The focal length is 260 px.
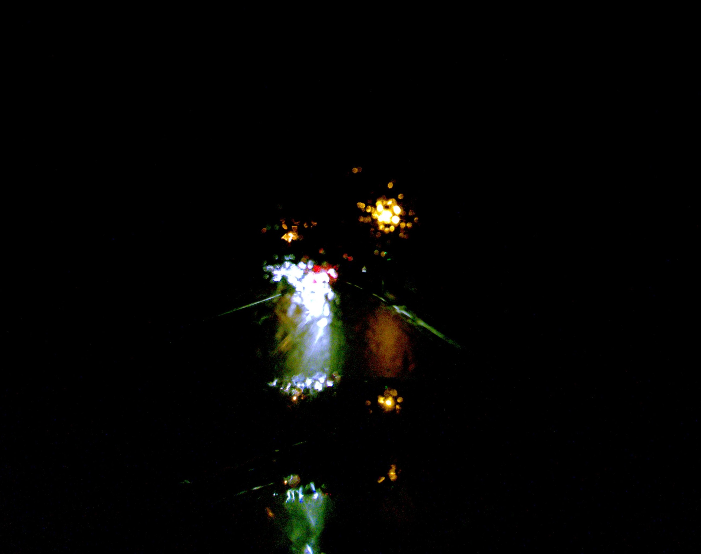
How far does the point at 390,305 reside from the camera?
1325 centimetres

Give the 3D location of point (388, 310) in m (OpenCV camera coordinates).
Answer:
(1.41, 1.51, 11.25)

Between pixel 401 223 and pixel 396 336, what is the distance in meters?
31.5

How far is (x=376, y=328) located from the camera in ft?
24.5

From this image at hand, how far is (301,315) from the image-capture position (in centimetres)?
1016

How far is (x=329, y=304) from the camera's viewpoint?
546 inches

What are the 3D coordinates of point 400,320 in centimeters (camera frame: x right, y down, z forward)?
(147, 146, 862)

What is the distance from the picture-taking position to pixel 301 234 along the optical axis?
86.3 feet

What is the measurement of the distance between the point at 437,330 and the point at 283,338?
3991 millimetres

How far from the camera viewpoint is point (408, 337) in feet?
21.1

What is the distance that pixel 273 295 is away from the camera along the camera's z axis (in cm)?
1940

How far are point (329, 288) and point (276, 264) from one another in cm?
618

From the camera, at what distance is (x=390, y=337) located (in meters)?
6.28

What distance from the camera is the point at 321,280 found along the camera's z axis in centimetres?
2846

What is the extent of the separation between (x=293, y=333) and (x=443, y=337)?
3846 mm

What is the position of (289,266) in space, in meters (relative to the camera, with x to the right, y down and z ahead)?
(-6.59, -0.90, 26.29)

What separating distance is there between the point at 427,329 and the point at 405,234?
29.6m

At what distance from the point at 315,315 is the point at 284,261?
1740cm
